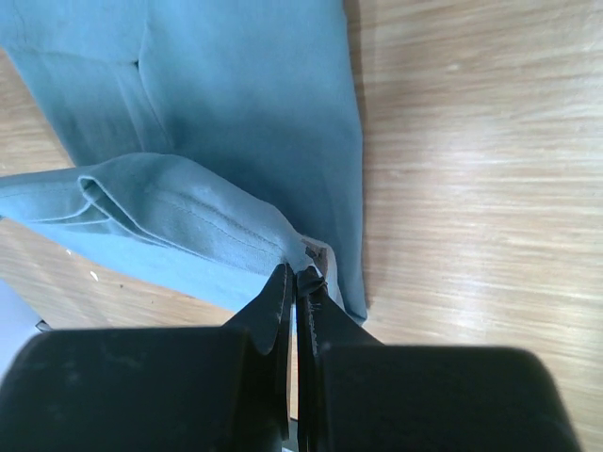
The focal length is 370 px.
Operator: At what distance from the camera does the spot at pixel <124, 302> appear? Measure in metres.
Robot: Its depth is about 0.477 m.
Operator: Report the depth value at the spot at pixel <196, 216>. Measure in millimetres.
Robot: Its depth is about 194 mm.
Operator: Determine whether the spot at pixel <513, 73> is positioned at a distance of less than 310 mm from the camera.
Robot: Yes
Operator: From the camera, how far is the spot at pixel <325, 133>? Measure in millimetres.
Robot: 201 mm from the camera.
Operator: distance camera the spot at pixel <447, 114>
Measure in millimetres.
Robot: Approximately 160 mm.
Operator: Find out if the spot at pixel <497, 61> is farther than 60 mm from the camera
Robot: Yes
